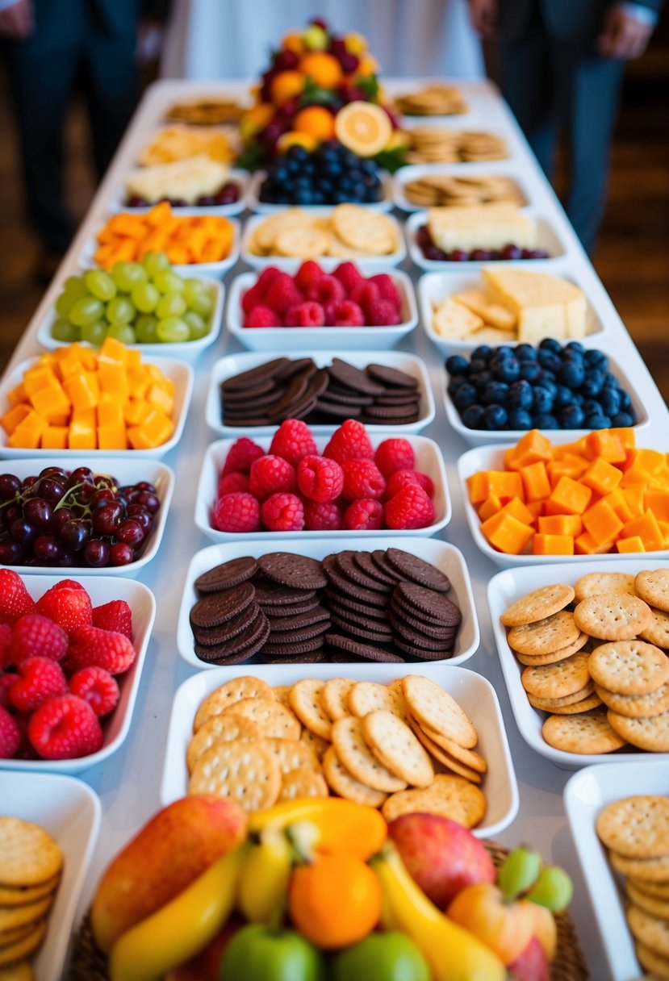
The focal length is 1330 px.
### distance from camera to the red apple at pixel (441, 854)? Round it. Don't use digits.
eighty centimetres

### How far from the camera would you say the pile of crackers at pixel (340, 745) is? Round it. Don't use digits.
ninety-one centimetres

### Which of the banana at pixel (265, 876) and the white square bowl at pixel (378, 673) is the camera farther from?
the white square bowl

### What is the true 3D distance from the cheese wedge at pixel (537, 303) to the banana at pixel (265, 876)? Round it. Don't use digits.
eighty-three centimetres

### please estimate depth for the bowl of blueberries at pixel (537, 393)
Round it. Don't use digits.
one hundred twenty-five centimetres

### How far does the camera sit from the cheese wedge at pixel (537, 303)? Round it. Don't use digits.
one hundred forty-one centimetres

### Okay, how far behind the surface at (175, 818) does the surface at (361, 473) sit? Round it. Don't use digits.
thirty-three centimetres

